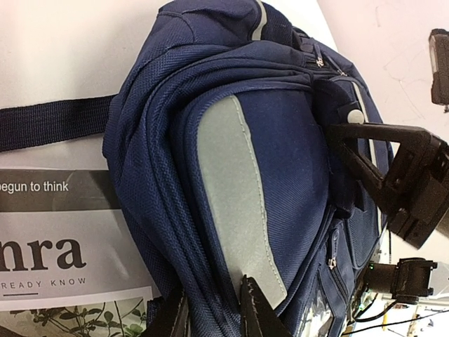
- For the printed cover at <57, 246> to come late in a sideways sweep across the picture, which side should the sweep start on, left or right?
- Right.
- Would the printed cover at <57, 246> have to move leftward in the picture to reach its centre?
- No.
